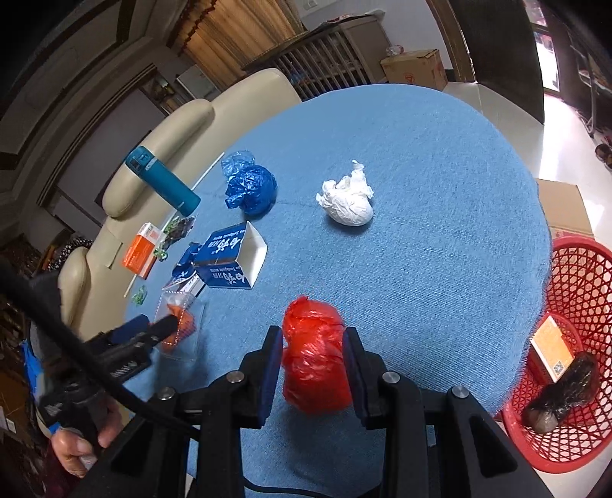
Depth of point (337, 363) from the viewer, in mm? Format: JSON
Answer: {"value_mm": 119}
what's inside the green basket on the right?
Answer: the basket is actually red, and it holds an orange and white box and a black plastic bag, among other things.
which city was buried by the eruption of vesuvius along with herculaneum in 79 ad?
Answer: pompeii
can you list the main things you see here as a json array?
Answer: ["table with blue cover", "red plastic bag", "white plastic bag", "blue plastic bag", "teal bottle", "blue and white boxes", "orange and white box", "red basket", "black plastic bag", "cardboard boxes", "cream sofa", "curtain", "black grippers", "hand"]
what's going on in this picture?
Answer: a robot gripper is over a blue cloth-covered table with knotted plastic bags, boxes and a bottle on it, while a second gripper held in someone's hand reaches in from the left.
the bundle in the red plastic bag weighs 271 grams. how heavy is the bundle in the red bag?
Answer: it weighs 271 grams.
